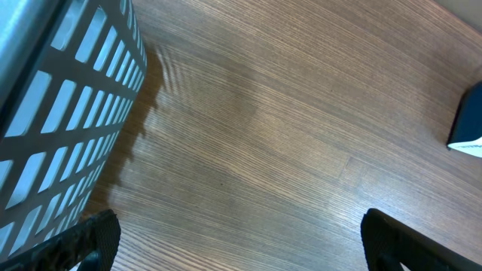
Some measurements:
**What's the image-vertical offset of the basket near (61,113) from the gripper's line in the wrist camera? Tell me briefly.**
It's 3 centimetres up.

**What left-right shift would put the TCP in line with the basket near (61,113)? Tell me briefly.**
Estimate: 9 centimetres left.

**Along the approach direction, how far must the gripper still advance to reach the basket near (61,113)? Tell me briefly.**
I'd say 4 centimetres.

